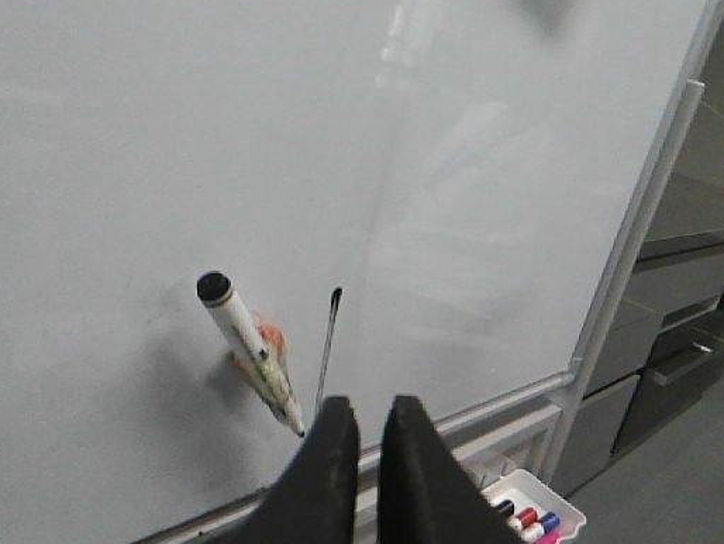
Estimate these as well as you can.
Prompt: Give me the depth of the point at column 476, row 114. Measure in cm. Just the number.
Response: 40.6

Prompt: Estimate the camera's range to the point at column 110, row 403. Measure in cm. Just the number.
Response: 30.5

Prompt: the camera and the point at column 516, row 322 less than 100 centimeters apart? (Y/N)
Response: Y

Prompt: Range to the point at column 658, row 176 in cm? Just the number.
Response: 64.6

